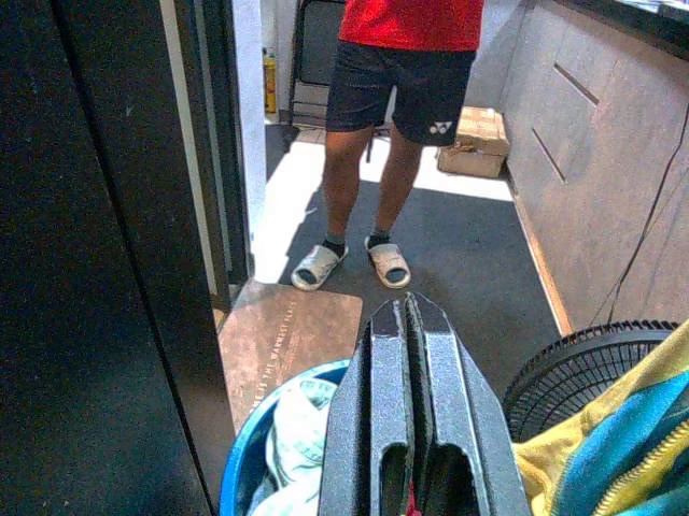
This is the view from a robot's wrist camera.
**What's the depth to the spot at column 183, row 262?**
Looks like 36.1 cm.

**Give a pixel on a brown mat, and its distance along the optical axis in centimeters. If something is missing from the image, reply "None".**
column 285, row 339, 112.5 cm

